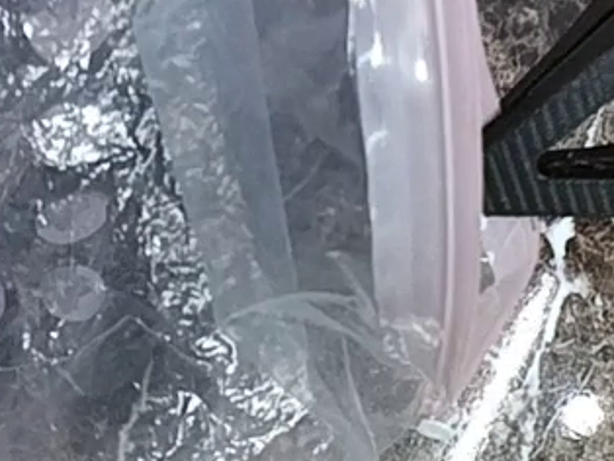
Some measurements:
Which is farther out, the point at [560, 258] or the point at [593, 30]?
The point at [560, 258].
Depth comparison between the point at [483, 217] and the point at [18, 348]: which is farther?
The point at [18, 348].
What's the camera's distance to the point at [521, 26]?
0.339 m.
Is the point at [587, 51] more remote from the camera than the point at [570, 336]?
No.
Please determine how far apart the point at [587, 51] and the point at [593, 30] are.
0.008 m.
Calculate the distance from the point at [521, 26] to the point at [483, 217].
0.239 m.
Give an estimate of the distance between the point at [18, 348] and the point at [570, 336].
0.239 m.
